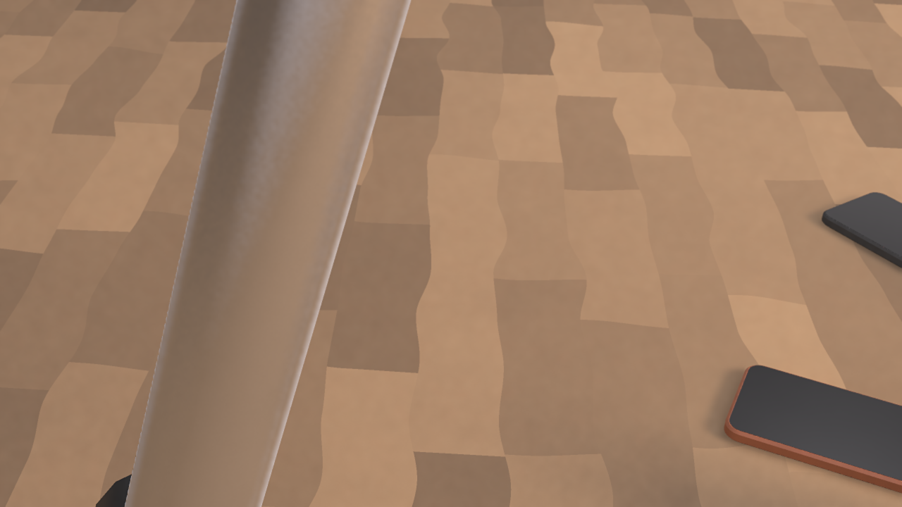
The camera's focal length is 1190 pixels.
<question>What's farther from the viewpoint: pixel <888, 14> or pixel <292, 66>? Reply in plain English.</question>
<answer>Pixel <888, 14>, it's more distant.</answer>
<question>How far from pixel <292, 66> is pixel <867, 73>, in centimetres? Reply in plain English.</question>
<answer>It's about 97.7cm.</answer>
<question>At what distance from the camera does pixel <798, 440> appear, in centimetres? Reply in plain English.</question>
<answer>Maybe 68.4cm.</answer>
<question>What's the range from the camera to pixel <171, 172>, in centimetres? Reply in plain English.</question>
<answer>The depth is 93.0cm.</answer>
<question>What's the distance to pixel <862, 422> from the camera position, in centimetres? Reply in plain English.</question>
<answer>The camera is 70.0cm from pixel <862, 422>.</answer>
